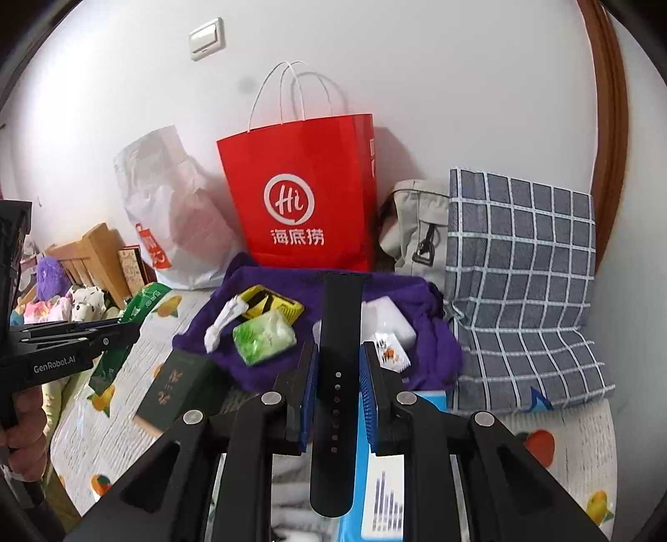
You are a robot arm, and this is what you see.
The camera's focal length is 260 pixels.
From the camera's point of view, which is nearer: the purple cloth at x=396, y=300 or the black watch strap at x=339, y=355? -> black watch strap
In this picture, how far from the camera is the spot at pixel x=384, y=159, in cm? -> 41.8
At what distance from the camera does the spot at pixel x=386, y=97 appear, in cm? -> 34.7
What's the range from the camera to the spot at pixel x=195, y=404, in cm? -> 23.0
